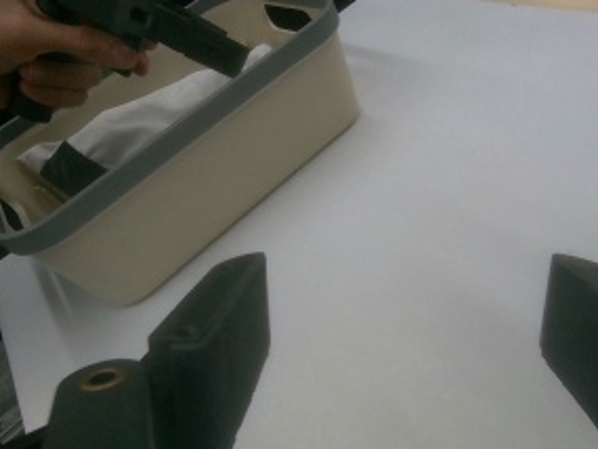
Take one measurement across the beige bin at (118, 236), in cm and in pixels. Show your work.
Physical size ≈ 24.1 cm
Edges: (14, 250), (338, 40)
Size in the image = √((338 − 14)² + (250 − 40)²) = 386 px
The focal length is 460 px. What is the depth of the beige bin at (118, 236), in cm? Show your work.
Distance = focal length × physical size ÷ size in the image = 460 × 24.1 ÷ 386 = 28.7 cm
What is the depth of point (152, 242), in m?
0.295
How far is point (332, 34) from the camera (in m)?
0.314
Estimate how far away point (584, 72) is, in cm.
32.3
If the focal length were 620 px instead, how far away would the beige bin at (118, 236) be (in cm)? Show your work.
Distance = focal length × physical size ÷ size in the image = 620 × 24.1 ÷ 386 = 38.7 cm
